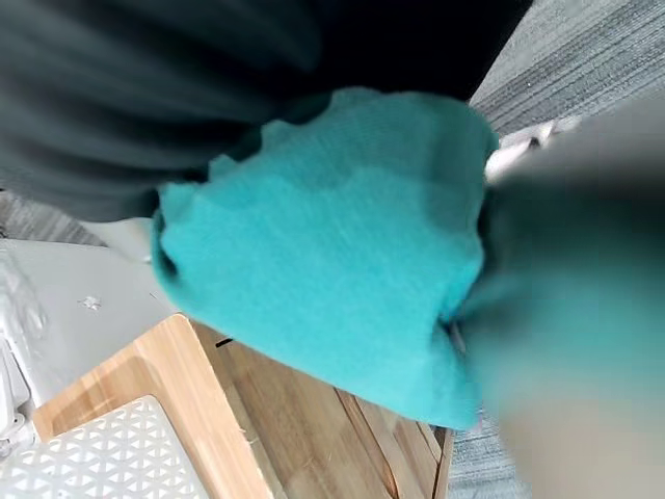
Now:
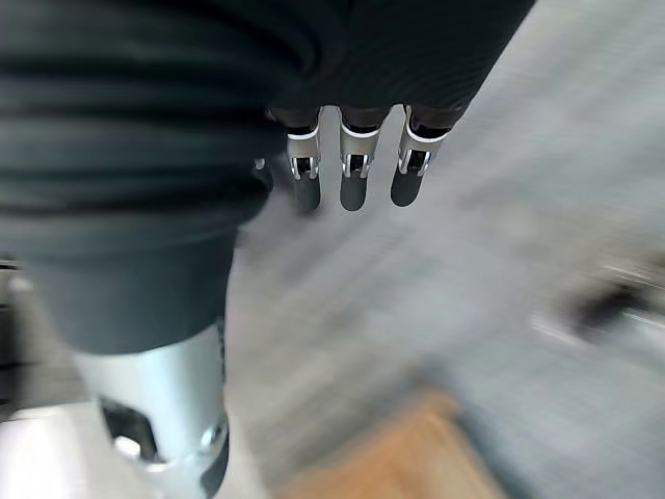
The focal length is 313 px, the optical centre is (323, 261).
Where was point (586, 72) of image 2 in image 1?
out of view
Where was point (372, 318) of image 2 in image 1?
hidden
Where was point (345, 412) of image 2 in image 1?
hidden
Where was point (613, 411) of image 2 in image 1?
hidden
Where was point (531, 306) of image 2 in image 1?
hidden
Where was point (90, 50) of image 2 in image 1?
on the gripper
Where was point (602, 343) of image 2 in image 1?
hidden
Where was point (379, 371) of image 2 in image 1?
hidden
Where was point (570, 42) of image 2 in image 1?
out of view
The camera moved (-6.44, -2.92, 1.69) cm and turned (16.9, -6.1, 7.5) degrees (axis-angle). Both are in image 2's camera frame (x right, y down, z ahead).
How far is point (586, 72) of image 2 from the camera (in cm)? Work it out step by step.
Match in image 1: out of view, so can't triangulate
Depth by eye ~ 54.0 cm
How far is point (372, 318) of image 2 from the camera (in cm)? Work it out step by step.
Match in image 1: hidden, so can't triangulate
Depth by eye ~ 73.1 cm
